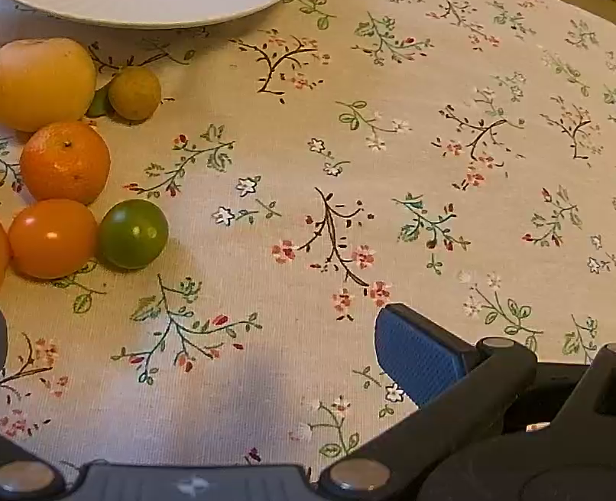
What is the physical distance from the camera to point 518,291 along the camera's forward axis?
0.268 meters

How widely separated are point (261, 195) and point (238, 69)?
7.8cm

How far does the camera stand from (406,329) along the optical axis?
0.124 m

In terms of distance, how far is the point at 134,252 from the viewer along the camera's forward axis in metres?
0.213

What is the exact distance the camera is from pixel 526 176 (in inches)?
12.03

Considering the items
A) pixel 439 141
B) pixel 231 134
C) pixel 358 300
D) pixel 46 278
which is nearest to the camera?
pixel 46 278

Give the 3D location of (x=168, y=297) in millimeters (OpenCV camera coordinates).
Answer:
(-55, 19, 221)

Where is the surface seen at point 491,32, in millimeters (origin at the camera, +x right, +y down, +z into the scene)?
(135, -147, 368)

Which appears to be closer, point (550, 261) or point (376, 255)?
point (376, 255)

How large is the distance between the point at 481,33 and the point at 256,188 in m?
0.217

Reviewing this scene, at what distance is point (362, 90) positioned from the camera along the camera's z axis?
304mm

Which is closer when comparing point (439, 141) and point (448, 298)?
point (448, 298)

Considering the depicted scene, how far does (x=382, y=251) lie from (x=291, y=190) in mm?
50

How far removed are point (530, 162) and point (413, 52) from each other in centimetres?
9.8

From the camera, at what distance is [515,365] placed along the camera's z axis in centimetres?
9.0

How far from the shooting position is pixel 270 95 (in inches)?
11.16

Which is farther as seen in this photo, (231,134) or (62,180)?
(231,134)

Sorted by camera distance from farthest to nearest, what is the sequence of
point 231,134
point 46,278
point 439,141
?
1. point 439,141
2. point 231,134
3. point 46,278

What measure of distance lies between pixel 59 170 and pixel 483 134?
230 mm

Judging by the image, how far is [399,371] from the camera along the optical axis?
0.422 feet

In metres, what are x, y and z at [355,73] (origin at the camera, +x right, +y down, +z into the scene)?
(0.029, -0.098, 0.309)

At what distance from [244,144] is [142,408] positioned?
0.423ft

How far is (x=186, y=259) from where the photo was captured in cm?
22.9
